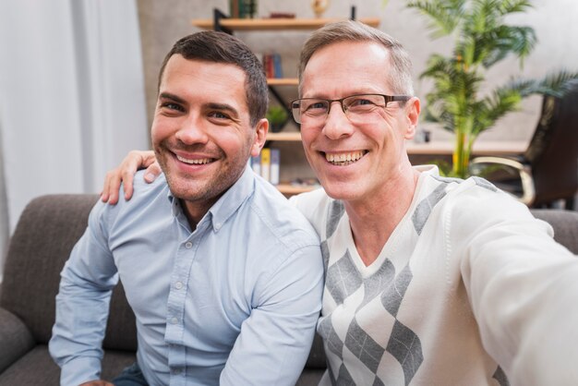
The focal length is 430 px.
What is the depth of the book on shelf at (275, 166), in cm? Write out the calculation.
Opposite edges: (275, 148), (274, 185)
Real size ≈ 29.3 cm
Size in pixels = √((275 - 274)² + (185 - 148)²) = 37 px
Depth = focal length × real size / size in pixels = 430 × 29.3 / 37 = 340.5 cm
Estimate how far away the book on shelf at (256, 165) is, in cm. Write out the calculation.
Opposite edges: (258, 154), (258, 174)
Real size ≈ 16.2 cm
Size in pixels = 174 - 154 = 20 px
Depth = focal length × real size / size in pixels = 430 × 16.2 / 20 = 348.3 cm
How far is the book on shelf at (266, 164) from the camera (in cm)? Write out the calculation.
Opposite edges: (267, 148), (266, 180)
Real size ≈ 25.7 cm
Size in pixels = √((267 - 266)² + (180 - 148)²) = 32 px
Depth = focal length × real size / size in pixels = 430 × 25.7 / 32 = 345.3 cm
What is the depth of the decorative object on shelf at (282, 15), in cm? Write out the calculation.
Opposite edges: (269, 15), (296, 16)
Real size ≈ 20.4 cm
Size in pixels = √((296 - 269)² + (16 - 15)²) = 27 px
Depth = focal length × real size / size in pixels = 430 × 20.4 / 27 = 324.9 cm
